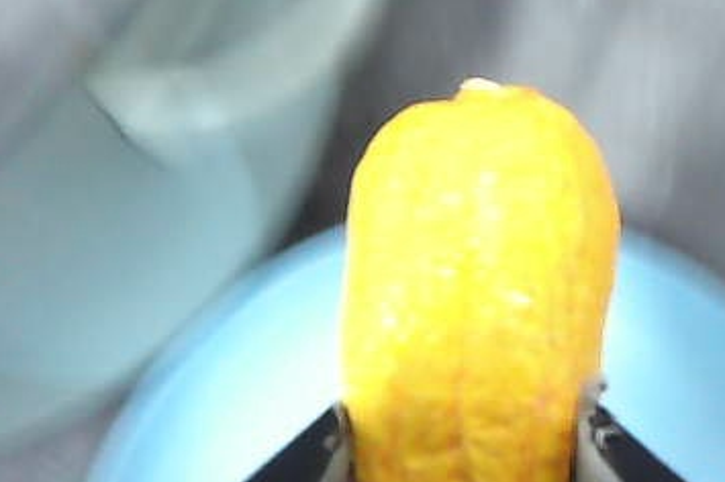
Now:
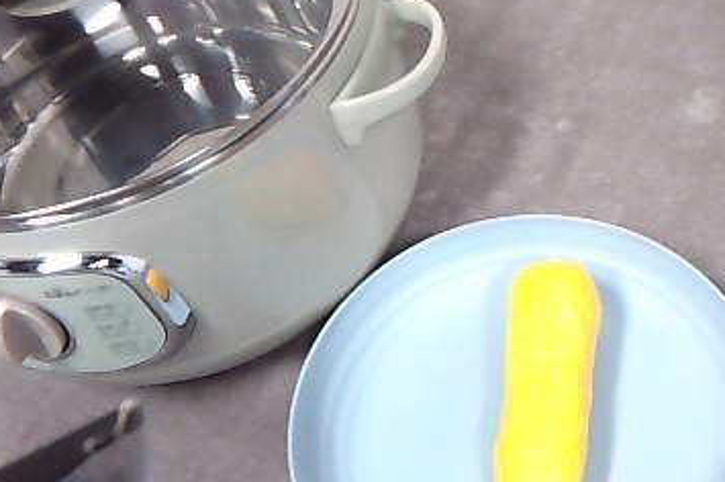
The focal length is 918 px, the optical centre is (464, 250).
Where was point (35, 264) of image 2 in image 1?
out of view
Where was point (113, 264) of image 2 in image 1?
out of view
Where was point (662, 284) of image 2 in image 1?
out of view
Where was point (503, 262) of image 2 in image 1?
hidden
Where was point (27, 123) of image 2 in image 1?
out of view
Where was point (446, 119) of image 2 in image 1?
out of view
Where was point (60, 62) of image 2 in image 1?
out of view
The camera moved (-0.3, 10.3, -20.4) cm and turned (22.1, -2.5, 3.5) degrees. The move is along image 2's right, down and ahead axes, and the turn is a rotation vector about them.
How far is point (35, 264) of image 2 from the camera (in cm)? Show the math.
In image 1: out of view, so can't triangulate
Estimated depth ≈ 35.3 cm
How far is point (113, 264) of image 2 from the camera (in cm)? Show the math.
In image 1: out of view, so can't triangulate
Estimated depth ≈ 35.3 cm
